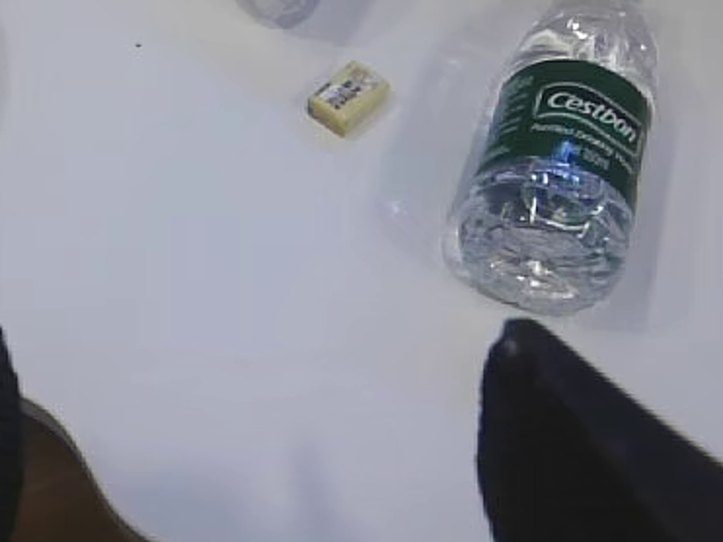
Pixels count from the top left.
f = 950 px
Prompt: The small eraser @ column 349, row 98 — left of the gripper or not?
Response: no

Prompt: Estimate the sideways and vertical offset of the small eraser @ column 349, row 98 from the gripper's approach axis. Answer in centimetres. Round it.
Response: 5 cm to the right, 8 cm down

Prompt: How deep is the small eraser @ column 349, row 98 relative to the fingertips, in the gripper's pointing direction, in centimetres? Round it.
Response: about 29 cm

